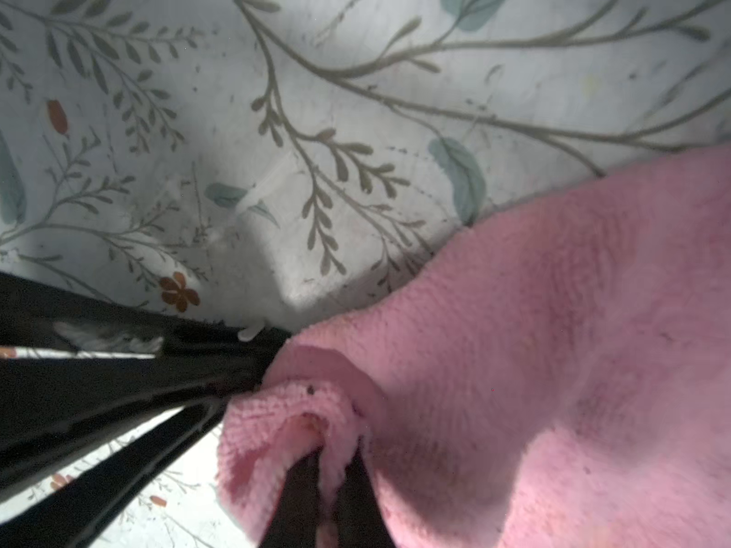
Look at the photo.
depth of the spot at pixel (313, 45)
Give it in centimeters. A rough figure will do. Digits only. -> 8
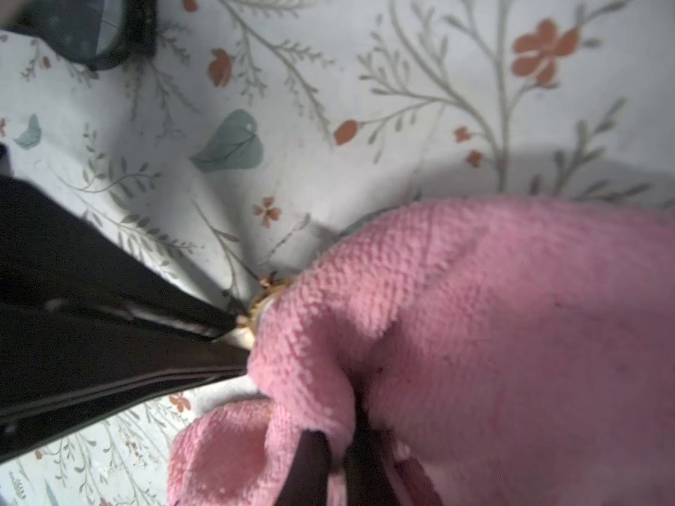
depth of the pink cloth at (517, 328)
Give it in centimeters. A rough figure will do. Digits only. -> 7
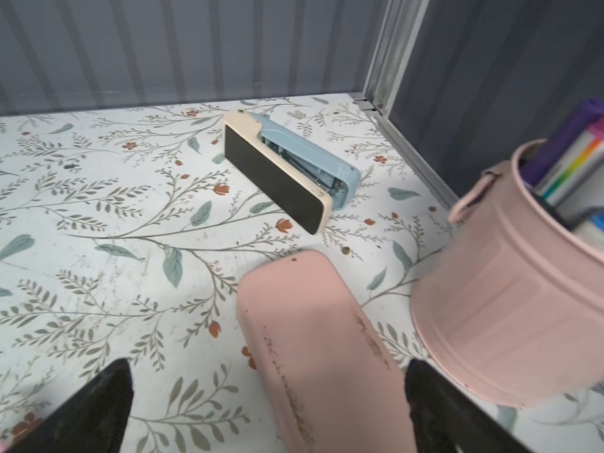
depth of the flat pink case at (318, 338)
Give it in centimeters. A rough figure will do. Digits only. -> 16
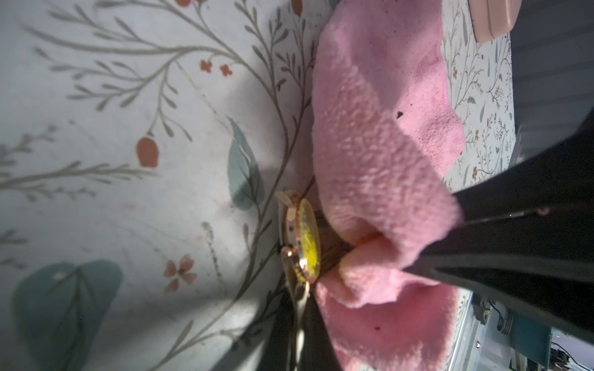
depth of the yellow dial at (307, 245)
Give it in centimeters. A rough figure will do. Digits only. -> 9
